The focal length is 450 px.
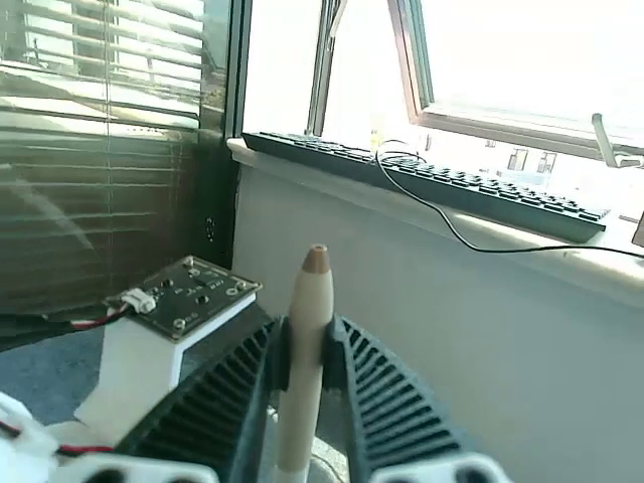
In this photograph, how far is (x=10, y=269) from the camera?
2.024ft

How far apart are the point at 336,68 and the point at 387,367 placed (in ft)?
2.750

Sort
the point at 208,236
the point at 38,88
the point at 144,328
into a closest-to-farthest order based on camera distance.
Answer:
the point at 144,328 → the point at 38,88 → the point at 208,236

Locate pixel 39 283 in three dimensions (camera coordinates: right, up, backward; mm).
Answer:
(-417, -59, -645)

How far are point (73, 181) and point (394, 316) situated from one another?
18.71 inches

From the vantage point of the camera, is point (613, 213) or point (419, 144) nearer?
point (613, 213)

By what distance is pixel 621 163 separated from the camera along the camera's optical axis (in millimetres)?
737

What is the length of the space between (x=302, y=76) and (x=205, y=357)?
508 millimetres

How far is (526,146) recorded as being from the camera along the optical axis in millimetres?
858

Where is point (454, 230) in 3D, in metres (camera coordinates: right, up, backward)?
(0.113, 0.010, -0.424)

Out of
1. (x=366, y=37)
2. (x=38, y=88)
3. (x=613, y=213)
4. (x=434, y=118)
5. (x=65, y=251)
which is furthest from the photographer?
(x=434, y=118)

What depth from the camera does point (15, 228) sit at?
1.981 ft

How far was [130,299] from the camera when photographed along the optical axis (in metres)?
0.150

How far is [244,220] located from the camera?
0.759m

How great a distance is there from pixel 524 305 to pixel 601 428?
0.122 meters

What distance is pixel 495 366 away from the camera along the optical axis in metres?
0.466

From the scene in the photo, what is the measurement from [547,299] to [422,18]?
696mm

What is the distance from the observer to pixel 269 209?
0.707 metres

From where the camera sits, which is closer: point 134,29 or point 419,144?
point 134,29

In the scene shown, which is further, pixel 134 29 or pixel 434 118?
pixel 434 118

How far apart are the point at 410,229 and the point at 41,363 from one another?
0.469m

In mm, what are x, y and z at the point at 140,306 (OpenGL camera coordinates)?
(-63, -21, -148)

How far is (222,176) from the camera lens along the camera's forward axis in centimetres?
76.2
